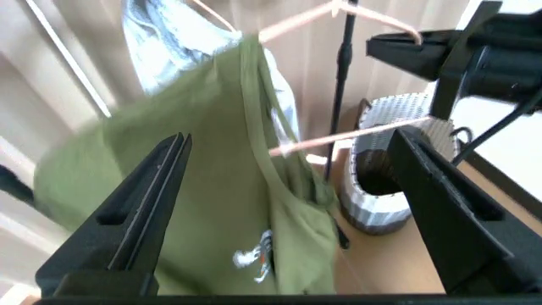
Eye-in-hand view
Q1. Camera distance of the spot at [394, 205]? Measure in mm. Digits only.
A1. 846

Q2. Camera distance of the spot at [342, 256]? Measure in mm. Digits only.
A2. 1125

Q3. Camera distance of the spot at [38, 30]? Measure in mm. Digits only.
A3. 546

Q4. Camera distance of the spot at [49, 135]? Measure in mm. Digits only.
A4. 726

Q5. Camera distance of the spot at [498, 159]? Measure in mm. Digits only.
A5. 1380

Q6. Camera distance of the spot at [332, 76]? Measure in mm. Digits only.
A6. 962

